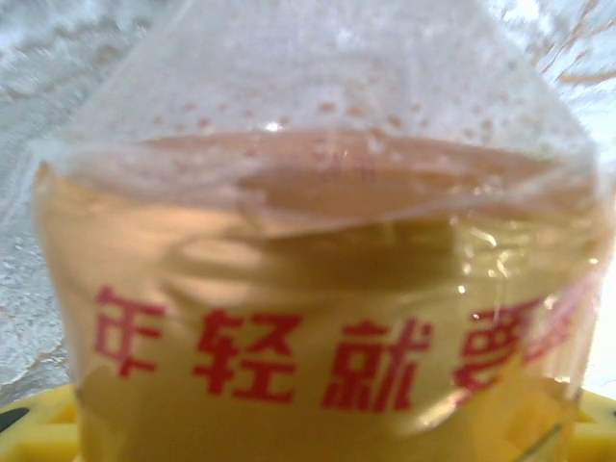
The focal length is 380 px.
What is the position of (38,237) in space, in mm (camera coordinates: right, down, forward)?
(-124, 3, 168)

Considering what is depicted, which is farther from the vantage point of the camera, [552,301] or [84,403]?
[552,301]

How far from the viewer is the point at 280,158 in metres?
0.151

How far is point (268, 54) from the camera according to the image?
0.146 meters

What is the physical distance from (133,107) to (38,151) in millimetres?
49

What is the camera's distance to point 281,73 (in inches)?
5.78

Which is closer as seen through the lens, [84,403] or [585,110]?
[84,403]

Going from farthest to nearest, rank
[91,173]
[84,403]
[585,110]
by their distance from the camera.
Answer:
[91,173] → [585,110] → [84,403]

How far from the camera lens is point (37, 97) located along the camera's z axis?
0.160 m

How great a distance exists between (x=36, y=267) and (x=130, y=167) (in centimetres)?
6.7

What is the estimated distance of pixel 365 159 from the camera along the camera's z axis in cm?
14.7

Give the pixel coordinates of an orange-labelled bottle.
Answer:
[318,319]

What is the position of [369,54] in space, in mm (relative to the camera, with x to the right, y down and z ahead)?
(21, -67, 142)

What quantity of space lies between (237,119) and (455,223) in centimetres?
9.5

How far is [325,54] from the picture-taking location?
14.4 centimetres

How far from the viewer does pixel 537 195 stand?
5.58 inches

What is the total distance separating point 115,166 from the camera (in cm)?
15.8

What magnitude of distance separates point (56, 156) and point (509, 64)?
0.187 metres
